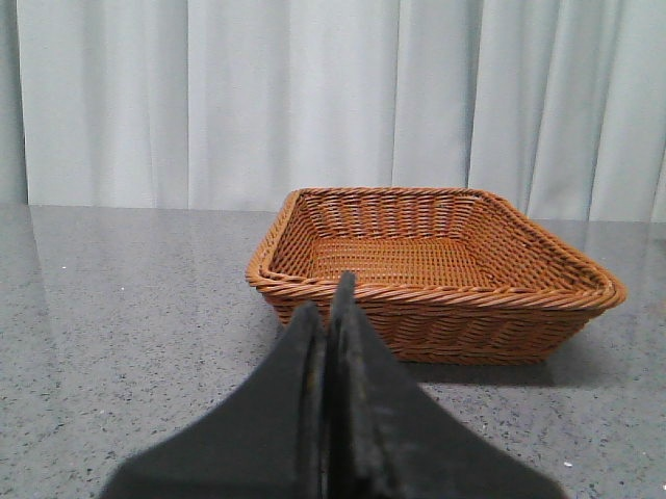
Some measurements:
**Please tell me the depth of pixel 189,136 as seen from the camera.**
30.6 inches

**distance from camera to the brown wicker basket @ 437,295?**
11.9 inches

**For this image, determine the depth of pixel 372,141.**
30.3 inches

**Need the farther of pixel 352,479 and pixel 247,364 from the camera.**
Pixel 247,364

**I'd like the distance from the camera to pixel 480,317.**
12.4 inches

